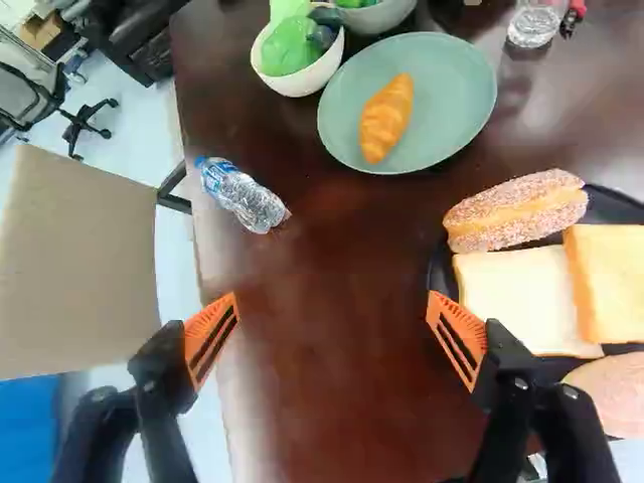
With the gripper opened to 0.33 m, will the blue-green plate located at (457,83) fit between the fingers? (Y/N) Y.
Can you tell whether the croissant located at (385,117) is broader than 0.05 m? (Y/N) Y.
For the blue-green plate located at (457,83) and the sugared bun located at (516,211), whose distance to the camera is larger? The blue-green plate.
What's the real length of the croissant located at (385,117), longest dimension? About 0.136 m.
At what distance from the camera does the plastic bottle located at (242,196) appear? About 0.341 m.
